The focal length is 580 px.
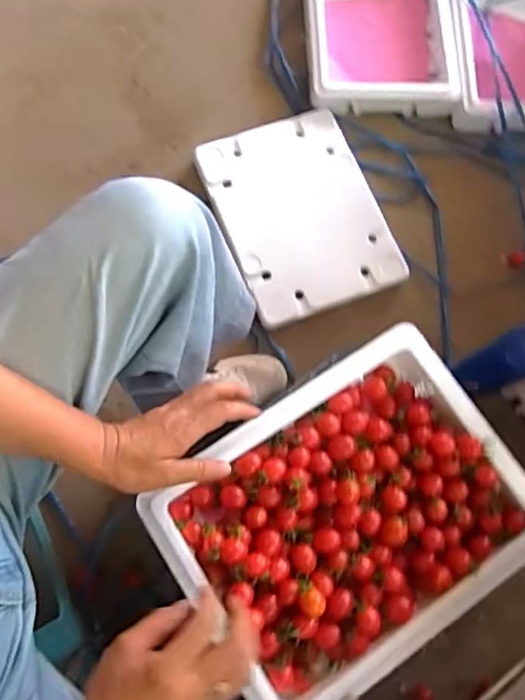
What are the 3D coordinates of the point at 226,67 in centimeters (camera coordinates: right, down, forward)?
(-6.8, -53.2, 107.8)

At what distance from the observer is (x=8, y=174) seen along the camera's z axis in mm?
976

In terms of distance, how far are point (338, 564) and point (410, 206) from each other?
2.178 ft

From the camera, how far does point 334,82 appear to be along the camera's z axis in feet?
3.340

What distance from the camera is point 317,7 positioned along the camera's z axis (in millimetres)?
1065

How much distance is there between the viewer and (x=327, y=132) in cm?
101.5

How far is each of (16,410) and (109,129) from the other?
707 millimetres

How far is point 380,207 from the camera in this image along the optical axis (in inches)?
39.66

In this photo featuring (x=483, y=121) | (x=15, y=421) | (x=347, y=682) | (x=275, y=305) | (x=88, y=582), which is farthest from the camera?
(x=483, y=121)

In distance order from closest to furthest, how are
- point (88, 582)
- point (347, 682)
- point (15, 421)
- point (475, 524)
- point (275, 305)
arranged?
point (15, 421)
point (347, 682)
point (475, 524)
point (88, 582)
point (275, 305)

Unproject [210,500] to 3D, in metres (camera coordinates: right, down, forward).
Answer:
(-0.054, 0.153, 0.592)

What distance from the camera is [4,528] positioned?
0.479 metres

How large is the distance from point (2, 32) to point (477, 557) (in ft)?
3.922

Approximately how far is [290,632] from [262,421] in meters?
0.197

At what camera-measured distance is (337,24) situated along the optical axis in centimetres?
109.1

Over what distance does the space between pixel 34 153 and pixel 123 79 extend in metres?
0.207

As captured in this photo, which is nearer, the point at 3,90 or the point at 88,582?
the point at 88,582

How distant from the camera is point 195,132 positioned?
99.6 cm

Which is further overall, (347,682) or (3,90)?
(3,90)

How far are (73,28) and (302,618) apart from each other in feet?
3.547

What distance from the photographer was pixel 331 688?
1.733 feet

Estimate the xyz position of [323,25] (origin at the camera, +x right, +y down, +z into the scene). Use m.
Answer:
(0.111, -0.593, 1.050)

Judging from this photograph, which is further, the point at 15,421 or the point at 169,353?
the point at 169,353
